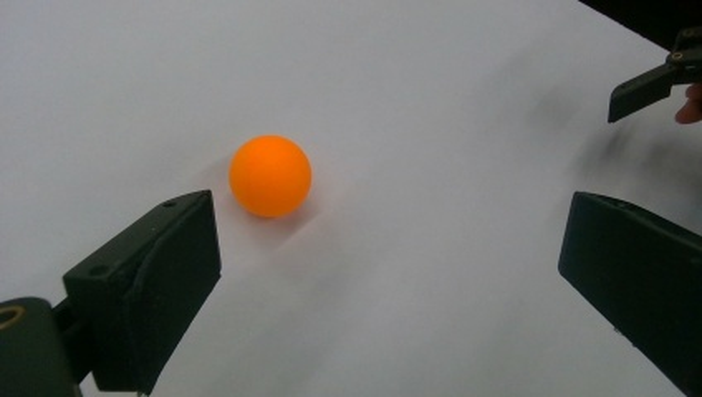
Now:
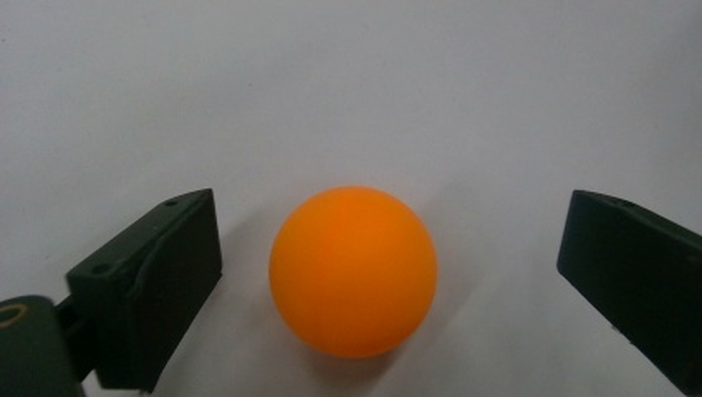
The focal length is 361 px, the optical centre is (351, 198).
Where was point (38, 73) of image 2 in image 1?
[98, 83]
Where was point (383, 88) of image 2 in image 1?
[304, 95]
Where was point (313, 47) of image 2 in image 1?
[263, 71]
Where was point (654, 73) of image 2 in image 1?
[485, 90]
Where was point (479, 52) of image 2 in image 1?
[369, 75]
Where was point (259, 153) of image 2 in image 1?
[227, 128]
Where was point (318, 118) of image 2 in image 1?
[263, 111]
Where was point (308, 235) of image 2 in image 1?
[248, 151]
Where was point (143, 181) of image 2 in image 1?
[161, 141]
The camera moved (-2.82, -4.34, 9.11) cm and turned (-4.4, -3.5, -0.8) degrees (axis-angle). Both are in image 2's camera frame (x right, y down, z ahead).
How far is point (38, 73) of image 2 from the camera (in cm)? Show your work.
In image 1: (98, 83)
Lens distortion: small
Without the rotation = (98, 83) rotated by (4.4, 3.5, 0.8) degrees = (125, 54)
Shift in x = 125 - 38 = 87 px
Pixels from centre = 125 - 351 = -226 px
Depth = (focal length × move right - pixels from centre × move ahead) / shift = (361 × (-2.82) - (-226) × 9.11) / 87 = (-1018.02 - (-2058.86)) / 87 = 1040.84 / 87 = 12.0 cm
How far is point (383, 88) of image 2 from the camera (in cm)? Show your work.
In image 1: (304, 95)
Lens distortion: small
Without the rotation = (304, 95) rotated by (4.4, 3.5, 0.8) degrees = (327, 64)
Shift in x = 327 - 383 = -56 px
Pixels from centre = 327 - 351 = -24 px
Depth = (focal length × move right - pixels from centre × move ahead) / shift = (361 × (-2.82) - (-24) × 9.11) / (-56) = (-1018.02 - (-218.64)) / (-56) = -799.38 / (-56) = 14.3 cm
